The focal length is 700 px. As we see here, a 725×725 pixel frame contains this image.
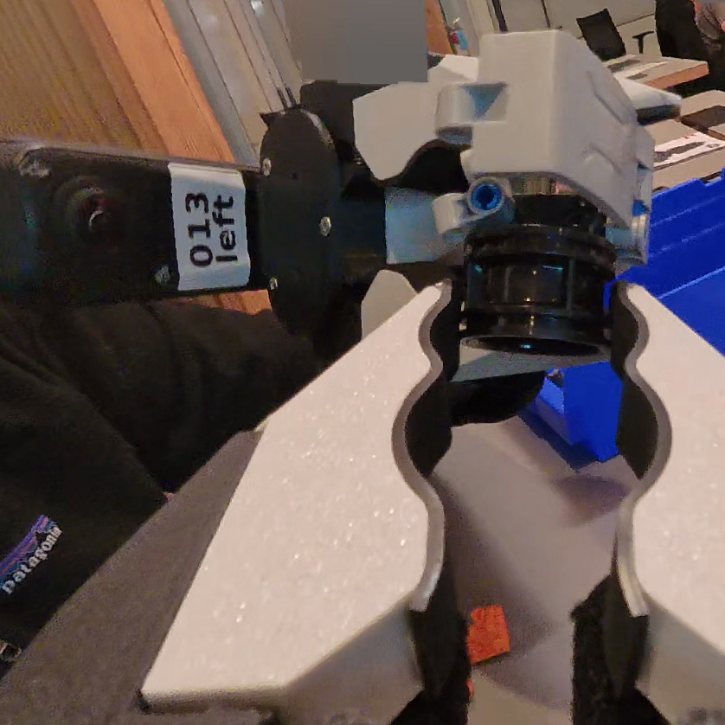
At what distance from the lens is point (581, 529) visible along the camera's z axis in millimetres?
404

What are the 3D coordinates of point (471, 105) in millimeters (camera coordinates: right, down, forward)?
(20, -45, 120)

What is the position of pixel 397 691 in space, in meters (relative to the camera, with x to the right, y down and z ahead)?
(0.004, 0.034, 0.074)

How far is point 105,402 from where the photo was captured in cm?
46.5

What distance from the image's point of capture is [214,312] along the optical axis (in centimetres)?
53.4

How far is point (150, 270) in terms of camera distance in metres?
0.23

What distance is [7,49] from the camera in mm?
763

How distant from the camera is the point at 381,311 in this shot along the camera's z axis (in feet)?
0.69

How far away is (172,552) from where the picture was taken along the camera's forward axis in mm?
83

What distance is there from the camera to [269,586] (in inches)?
3.01

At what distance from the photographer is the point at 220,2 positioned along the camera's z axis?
5024 mm
